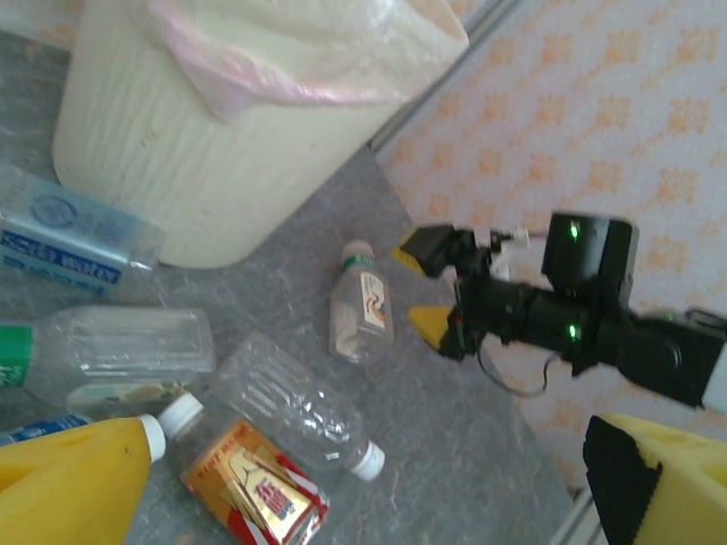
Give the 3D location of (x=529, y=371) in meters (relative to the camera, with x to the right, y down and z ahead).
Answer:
(0.286, 0.163, 0.740)

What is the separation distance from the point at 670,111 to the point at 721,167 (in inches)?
4.00

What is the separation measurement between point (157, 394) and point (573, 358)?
33.0 cm

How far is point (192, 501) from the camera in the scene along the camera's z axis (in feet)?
1.035

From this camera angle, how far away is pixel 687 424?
0.597 m

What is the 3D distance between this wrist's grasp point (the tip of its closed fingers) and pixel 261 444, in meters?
0.243

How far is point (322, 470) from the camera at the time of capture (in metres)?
0.396

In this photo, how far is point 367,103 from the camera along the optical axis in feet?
1.005

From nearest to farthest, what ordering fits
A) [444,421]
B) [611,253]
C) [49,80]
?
[611,253], [49,80], [444,421]

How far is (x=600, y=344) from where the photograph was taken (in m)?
0.355

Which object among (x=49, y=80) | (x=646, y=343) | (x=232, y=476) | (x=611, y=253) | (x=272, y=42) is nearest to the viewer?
(x=272, y=42)

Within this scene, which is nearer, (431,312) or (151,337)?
(151,337)

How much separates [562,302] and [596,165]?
15.52 inches

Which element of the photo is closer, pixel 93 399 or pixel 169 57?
pixel 169 57

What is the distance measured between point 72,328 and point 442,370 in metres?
0.454

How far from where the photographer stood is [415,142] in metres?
0.886

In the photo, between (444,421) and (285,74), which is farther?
(444,421)

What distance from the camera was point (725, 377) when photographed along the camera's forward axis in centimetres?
30.5

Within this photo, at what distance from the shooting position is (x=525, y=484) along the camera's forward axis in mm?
586

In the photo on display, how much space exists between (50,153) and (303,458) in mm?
354

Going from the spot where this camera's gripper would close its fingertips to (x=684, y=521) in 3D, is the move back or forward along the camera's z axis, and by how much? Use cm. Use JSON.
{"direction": "back", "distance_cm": 2.8}

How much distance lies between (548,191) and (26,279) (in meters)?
0.694

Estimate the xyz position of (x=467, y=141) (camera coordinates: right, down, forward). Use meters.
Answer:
(0.200, -0.241, 0.814)

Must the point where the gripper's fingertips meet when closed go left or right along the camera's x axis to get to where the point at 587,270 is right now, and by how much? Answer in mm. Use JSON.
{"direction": "right", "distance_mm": 186}

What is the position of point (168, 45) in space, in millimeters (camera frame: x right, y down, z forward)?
(-112, -135, 263)

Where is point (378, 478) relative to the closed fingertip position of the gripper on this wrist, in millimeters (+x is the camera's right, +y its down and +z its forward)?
(19, 166, 341)

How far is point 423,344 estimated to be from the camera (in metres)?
0.613
